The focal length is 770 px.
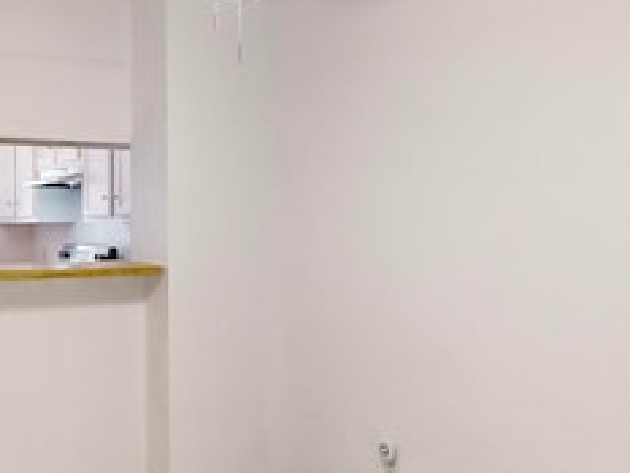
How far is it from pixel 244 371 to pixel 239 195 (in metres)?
0.85

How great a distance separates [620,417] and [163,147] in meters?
2.03

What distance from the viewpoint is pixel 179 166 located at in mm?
3518

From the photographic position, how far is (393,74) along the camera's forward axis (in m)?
3.33

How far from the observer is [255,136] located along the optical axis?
3.80 m

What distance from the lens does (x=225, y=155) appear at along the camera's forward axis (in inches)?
145

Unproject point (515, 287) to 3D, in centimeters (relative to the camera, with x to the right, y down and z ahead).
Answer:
(66, 18, 296)

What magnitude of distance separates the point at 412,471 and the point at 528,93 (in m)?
1.52

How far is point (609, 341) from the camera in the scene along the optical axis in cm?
272

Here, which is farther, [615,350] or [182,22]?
[182,22]

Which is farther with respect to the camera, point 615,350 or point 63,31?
point 63,31

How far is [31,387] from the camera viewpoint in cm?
329

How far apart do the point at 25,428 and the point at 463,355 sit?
1.85m

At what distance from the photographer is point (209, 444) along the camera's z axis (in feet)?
12.0

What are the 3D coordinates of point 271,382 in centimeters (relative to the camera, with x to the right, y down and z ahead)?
(-24, 71, 386)

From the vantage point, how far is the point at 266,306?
385 cm

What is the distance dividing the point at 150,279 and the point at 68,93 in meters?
0.96

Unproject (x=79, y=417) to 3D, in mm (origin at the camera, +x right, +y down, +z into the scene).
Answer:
(-1090, 838, 3439)

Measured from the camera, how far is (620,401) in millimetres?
2695

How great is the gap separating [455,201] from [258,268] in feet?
3.57
